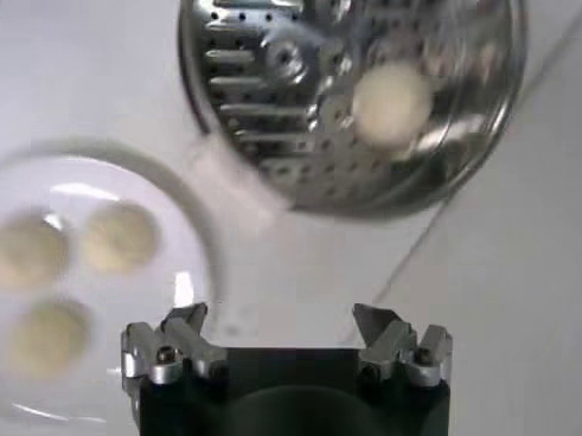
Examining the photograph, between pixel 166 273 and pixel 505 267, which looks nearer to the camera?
pixel 166 273

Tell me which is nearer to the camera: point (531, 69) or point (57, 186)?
point (57, 186)

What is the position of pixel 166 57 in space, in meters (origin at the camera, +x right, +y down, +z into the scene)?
(-0.149, -0.191, 0.451)

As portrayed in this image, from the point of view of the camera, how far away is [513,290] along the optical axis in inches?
22.42

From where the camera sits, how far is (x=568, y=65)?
564 mm

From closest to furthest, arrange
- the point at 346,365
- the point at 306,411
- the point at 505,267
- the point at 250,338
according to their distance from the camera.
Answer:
the point at 306,411, the point at 346,365, the point at 250,338, the point at 505,267

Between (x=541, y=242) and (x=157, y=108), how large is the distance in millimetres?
557

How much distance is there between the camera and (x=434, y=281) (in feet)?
1.78

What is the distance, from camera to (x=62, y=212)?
420 millimetres

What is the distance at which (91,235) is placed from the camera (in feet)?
1.42

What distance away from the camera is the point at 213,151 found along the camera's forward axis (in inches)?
18.64

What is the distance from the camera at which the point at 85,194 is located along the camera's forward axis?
42.7 cm

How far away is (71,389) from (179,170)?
0.946 feet

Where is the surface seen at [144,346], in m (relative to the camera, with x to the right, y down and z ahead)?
(-0.059, 0.051, 0.151)

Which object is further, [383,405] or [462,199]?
[462,199]

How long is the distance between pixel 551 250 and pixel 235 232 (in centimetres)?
45.7

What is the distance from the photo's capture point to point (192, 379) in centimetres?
14.3

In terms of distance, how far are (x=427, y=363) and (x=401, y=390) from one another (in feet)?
0.05

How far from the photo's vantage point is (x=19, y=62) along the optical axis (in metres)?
0.41

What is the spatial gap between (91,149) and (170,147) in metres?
0.09

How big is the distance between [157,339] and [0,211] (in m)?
0.37

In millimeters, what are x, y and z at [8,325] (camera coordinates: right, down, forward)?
(-319, 121, 413)

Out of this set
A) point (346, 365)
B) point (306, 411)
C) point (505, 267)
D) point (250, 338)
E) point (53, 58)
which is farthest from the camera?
point (505, 267)
